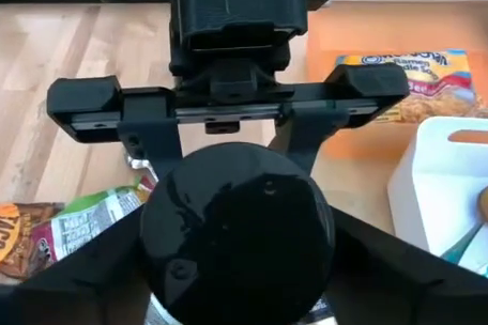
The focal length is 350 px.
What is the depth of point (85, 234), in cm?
29.1
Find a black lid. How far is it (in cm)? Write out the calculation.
Location: (234, 235)
Endpoints: (168, 173), (307, 312)
Apparent span = sqrt((307 - 168)^2 + (312 - 173)^2) = 197 px
Physical span ≈ 4.3 cm
Depth = focal length * physical span / apparent span = 350 * 4.3 / 197 = 7.6 cm
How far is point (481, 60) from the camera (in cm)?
41.9
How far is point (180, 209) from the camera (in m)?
0.08
